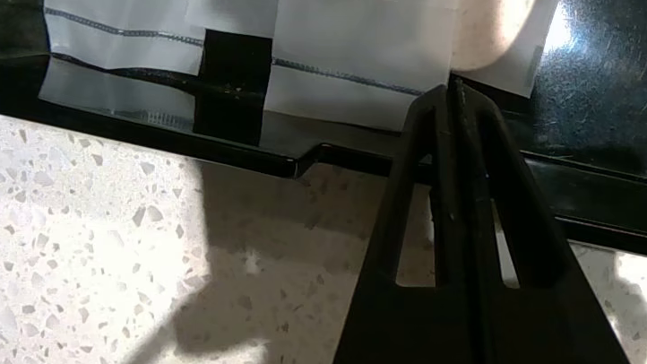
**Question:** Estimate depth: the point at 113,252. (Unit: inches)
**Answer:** about 7.2in

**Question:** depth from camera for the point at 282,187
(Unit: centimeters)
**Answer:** about 16.8cm

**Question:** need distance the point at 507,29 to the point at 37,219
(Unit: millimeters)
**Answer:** about 145mm

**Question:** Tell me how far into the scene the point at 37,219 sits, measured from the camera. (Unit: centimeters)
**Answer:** about 18.6cm

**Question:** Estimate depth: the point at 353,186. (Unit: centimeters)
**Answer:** about 16.4cm

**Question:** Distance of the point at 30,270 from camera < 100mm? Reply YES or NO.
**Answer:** NO

